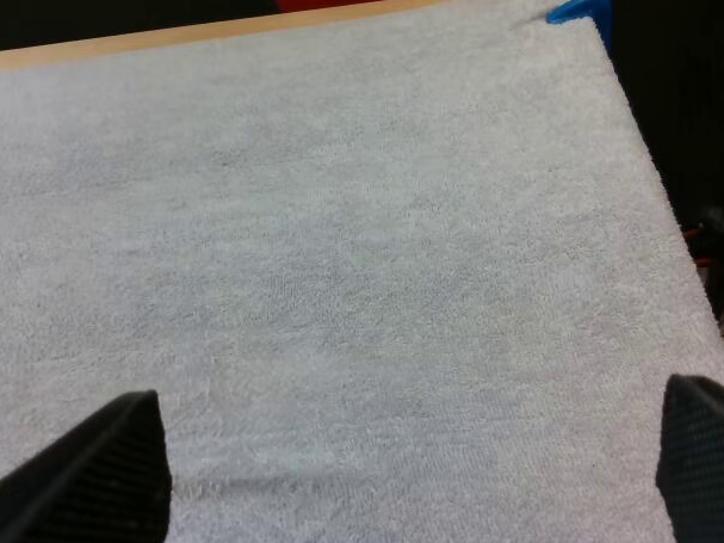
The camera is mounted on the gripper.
<question>how much behind the point at 132,220 is the point at 721,55
No need to be exact.</question>
<answer>37 centimeters</answer>
<question>What depth does the camera see the point at 29,359 at? No need to be exact.</question>
<answer>47 centimeters</answer>
<question>Guess how far the point at 346,232 is from the lens. No need to be exact.</question>
<answer>50 centimeters</answer>
<question>Of the two, the point at 198,181 and the point at 297,361, which one is farther back?</question>
<answer>The point at 198,181</answer>
<question>How far do you reckon the point at 346,232 is from the point at 29,359? No need to be exact.</question>
<answer>22 centimeters</answer>
<question>the depth at the point at 703,226? No need to be exact.</question>
<answer>111 centimeters</answer>
<question>what is distance between the point at 132,220 and the point at 703,226
No need to be exact.</question>
<answer>89 centimeters</answer>
